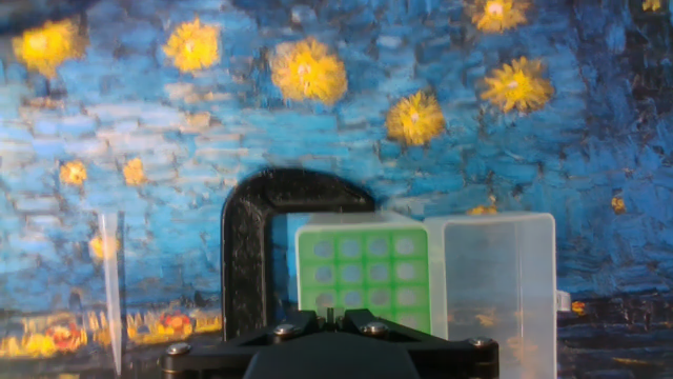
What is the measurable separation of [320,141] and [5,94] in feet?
0.93

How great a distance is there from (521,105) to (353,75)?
15.2 cm

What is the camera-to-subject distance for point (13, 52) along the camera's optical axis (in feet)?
1.38

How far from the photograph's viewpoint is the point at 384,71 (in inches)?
16.69

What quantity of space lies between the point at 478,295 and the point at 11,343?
0.44 m

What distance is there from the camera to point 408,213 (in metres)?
0.43

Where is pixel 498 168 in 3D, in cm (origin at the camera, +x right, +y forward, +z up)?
(14.4, 43.2, 1.4)

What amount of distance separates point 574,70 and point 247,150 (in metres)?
0.30

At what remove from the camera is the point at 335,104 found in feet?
1.40

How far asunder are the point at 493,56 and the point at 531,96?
4.9cm

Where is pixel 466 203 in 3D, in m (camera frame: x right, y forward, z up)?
(0.116, 0.434, -0.017)

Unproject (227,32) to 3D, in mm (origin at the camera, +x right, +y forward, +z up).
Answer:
(-99, 420, 134)

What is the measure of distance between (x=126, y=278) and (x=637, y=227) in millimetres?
472

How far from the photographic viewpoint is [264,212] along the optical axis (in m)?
0.42

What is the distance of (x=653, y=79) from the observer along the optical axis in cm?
42.6

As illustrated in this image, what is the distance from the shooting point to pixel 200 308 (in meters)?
0.44

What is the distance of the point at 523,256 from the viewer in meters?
0.43

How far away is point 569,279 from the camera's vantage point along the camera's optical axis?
17.39 inches
